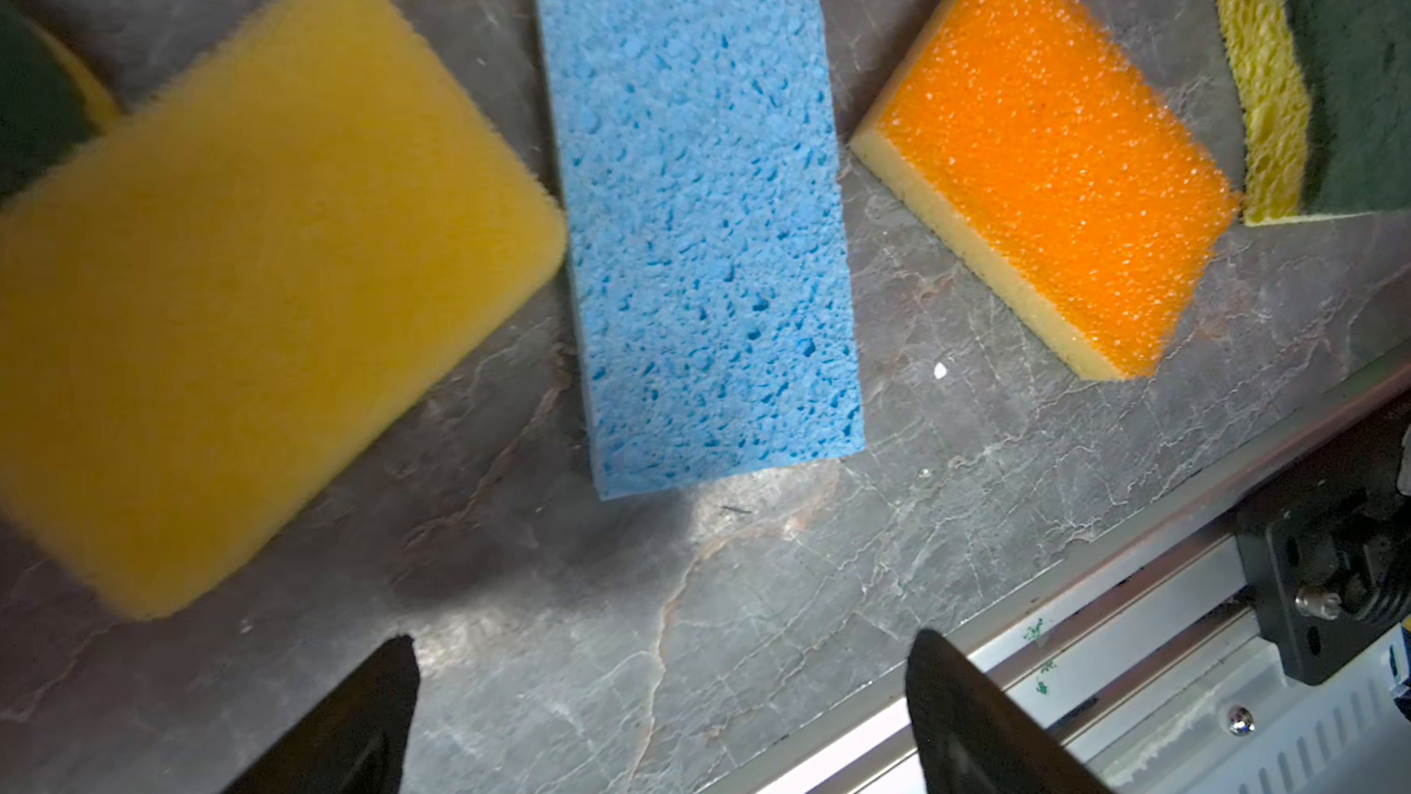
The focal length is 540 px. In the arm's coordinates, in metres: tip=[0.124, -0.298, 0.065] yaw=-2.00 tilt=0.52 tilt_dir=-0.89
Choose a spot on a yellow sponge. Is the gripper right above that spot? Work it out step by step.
Yellow sponge: pixel (199, 313)
Going straight down, the gripper lands at: (612, 550)
Gap right in the picture ~ -0.084 m
Gap up in the picture ~ 0.058 m
Picture right, in the arm's axes = (cos(yaw), sin(yaw)) = (cos(-2.00), sin(-2.00)) = (-0.416, -0.909)
Picture up, in the arm's axes = (-sin(yaw), cos(yaw)) = (0.909, -0.416)
Move = gap right * picture right + gap up * picture up = -0.084 * (-0.416, -0.909) + 0.058 * (0.909, -0.416) = (0.088, 0.052) m
New position = tip + move = (0.124, -0.298) + (0.088, 0.052) = (0.212, -0.246) m
Length of the move = sqrt(0.088**2 + 0.052**2) = 0.102 m
Lined up (within 0.02 m)? 0.102 >= 0.02, so no
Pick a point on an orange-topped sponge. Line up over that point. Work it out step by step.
Orange-topped sponge: pixel (1019, 134)
Going straight down, the gripper lands at: (612, 550)
Gap right in the picture ~ 0.113 m
Gap up in the picture ~ 0.109 m
Picture right, in the arm's axes = (cos(yaw), sin(yaw)) = (cos(-2.00), sin(-2.00)) = (-0.416, -0.909)
Picture up, in the arm's axes = (-sin(yaw), cos(yaw)) = (0.909, -0.416)
Move = gap right * picture right + gap up * picture up = 0.113 * (-0.416, -0.909) + 0.109 * (0.909, -0.416) = (0.052, -0.148) m
New position = tip + move = (0.124, -0.298) + (0.052, -0.148) = (0.176, -0.446) m
Length of the move = sqrt(0.052**2 + (-0.148)**2) = 0.157 m
Already lined up (within 0.02 m)? 0.157 >= 0.02, so no
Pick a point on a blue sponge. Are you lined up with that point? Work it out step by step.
Blue sponge: pixel (686, 68)
Going straight down, the gripper lands at: (612, 550)
Gap right in the picture ~ 0.017 m
Gap up in the picture ~ 0.119 m
Picture right, in the arm's axes = (cos(yaw), sin(yaw)) = (cos(-2.00), sin(-2.00)) = (-0.416, -0.909)
Picture up, in the arm's axes = (-sin(yaw), cos(yaw)) = (0.909, -0.416)
Move = gap right * picture right + gap up * picture up = 0.017 * (-0.416, -0.909) + 0.119 * (0.909, -0.416) = (0.101, -0.065) m
New position = tip + move = (0.124, -0.298) + (0.101, -0.065) = (0.225, -0.363) m
Length of the move = sqrt(0.101**2 + (-0.065)**2) = 0.120 m
Lined up (within 0.02 m)? 0.120 >= 0.02, so no
